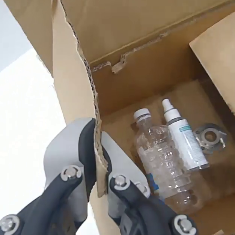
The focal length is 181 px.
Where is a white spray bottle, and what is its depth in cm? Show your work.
Position in the image: (183, 136)
Edges: (173, 139), (191, 129)
Apparent span = sqrt((191 - 173)**2 + (139 - 129)**2) = 21 px
True span ~ 3.6 cm
Depth = focal length * true span / apparent span = 181 * 3.6 / 21 = 31.0 cm
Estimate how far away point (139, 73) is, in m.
0.302
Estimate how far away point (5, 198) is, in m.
0.457
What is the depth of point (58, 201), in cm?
8.0
